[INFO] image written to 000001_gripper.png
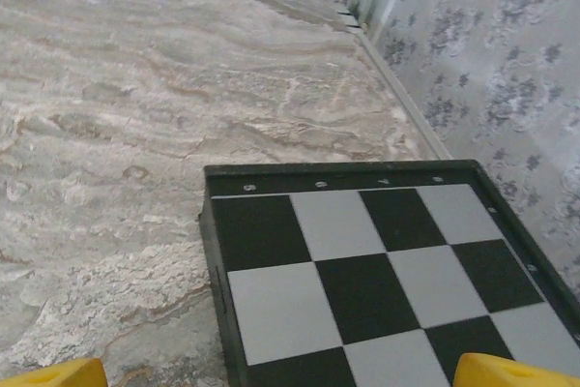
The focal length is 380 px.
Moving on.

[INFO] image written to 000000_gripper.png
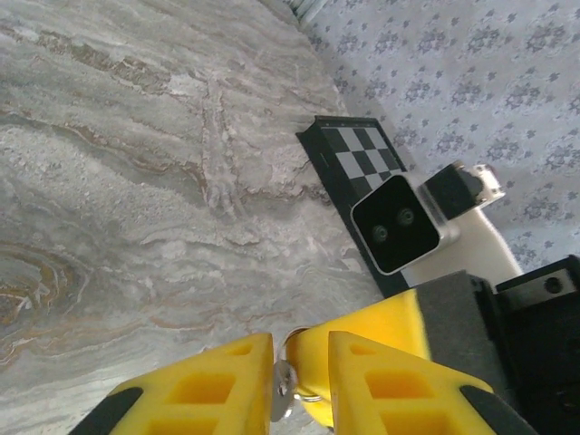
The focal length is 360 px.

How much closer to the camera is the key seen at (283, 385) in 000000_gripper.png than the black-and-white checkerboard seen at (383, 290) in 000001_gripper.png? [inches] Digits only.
3

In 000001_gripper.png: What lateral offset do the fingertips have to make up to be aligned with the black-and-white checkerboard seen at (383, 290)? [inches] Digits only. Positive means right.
2

